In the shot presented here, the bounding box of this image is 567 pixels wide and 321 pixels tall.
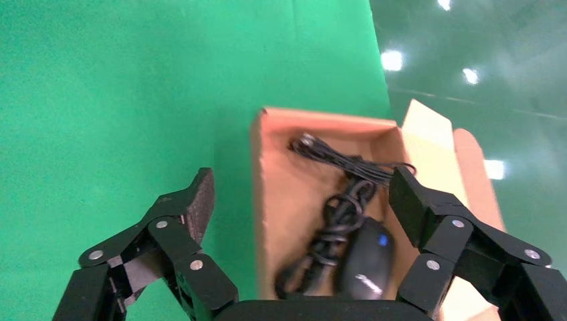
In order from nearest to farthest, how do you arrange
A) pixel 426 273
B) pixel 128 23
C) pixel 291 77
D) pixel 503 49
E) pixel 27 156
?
pixel 426 273 → pixel 27 156 → pixel 128 23 → pixel 291 77 → pixel 503 49

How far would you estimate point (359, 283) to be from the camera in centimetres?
31.4

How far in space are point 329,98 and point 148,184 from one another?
0.250 m

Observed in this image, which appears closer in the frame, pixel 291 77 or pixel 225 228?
pixel 225 228

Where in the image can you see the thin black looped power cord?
(334, 212)

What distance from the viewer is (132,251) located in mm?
97

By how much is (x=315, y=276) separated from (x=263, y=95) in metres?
0.214

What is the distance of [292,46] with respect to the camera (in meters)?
0.399

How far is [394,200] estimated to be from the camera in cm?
14.5

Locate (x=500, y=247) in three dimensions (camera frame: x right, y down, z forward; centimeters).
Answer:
(6.9, 2.7, 9.3)

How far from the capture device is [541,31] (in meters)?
1.937

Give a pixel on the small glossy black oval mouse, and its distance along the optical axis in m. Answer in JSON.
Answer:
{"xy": [365, 259], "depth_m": 0.324}

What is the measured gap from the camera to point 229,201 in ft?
0.992

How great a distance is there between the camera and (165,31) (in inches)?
13.04

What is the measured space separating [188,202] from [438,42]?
176.3 centimetres

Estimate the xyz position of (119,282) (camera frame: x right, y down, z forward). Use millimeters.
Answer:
(-52, 37, 90)

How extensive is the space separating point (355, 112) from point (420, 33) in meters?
1.371

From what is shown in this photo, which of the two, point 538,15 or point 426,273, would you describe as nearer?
point 426,273

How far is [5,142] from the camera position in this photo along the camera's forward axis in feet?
0.798
